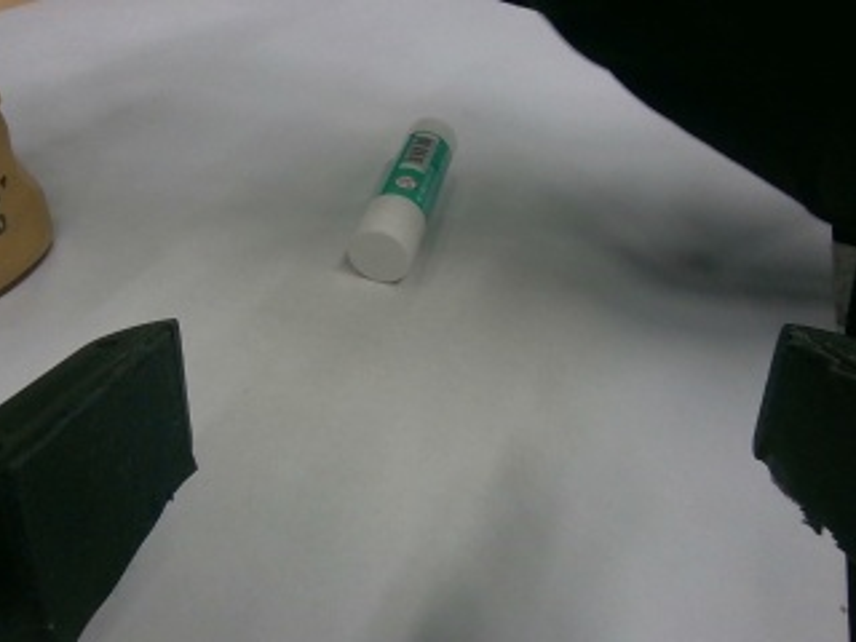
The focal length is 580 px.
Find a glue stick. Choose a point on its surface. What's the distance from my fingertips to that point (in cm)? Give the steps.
Where the fingertips would meet: at (466, 360), depth ≈ 11.4 cm
Glue stick: at (391, 228), depth ≈ 22.1 cm
Forward = object depth − fingertip depth = 22.1 − 11.4 = 10.7 cm
Right of the fingertips ≈ -1.9 cm
Down from the fingertips ≈ -4.3 cm
Straight-line distance = √(forward² + right² + down²) = √(10.7² + (-1.9)² + (-4.3)²) = 11.7 cm
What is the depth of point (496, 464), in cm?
18.5
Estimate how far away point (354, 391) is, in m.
0.197
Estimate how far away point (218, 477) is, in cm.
17.0
